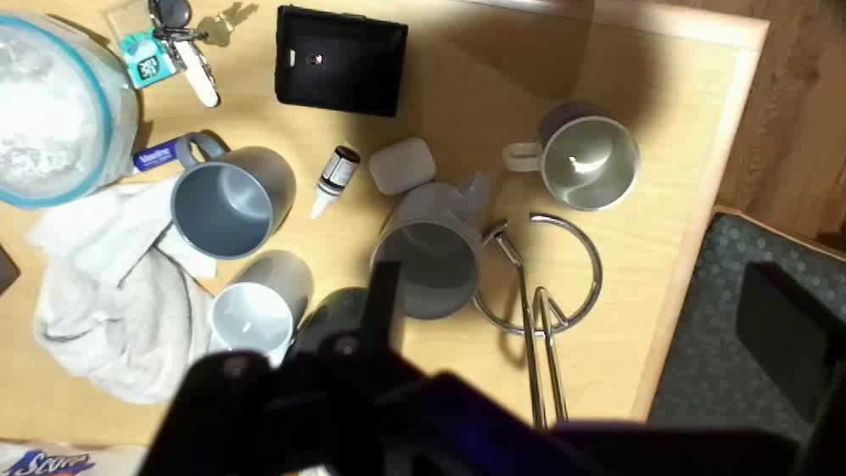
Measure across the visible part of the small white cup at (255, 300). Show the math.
Real size ≈ 7.8 cm
Edges: (225, 287), (299, 320)
Apparent size = √((299 − 225)² + (320 − 287)²) = 81 px
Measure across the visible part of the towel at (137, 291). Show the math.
Real size ≈ 17.4 cm
Edges: (38, 298), (201, 288)
Apparent size = √((201 − 38)² + (298 − 288)²) = 163 px
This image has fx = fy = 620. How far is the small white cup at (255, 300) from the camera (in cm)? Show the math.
Depth = focal length × real size ÷ apparent size = 620 × 7.8 ÷ 81 = 59.7 cm
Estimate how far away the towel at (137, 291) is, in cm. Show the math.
Depth = focal length × real size ÷ apparent size = 620 × 17.4 ÷ 163 = 66.2 cm
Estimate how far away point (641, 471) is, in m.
0.086
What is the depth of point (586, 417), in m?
0.687
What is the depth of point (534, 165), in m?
0.580
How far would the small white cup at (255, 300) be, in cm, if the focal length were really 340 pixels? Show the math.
Depth = focal length × real size ÷ apparent size = 340 × 7.8 ÷ 81 = 32.7 cm
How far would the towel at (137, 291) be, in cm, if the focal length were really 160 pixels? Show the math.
Depth = focal length × real size ÷ apparent size = 160 × 17.4 ÷ 163 = 17.1 cm
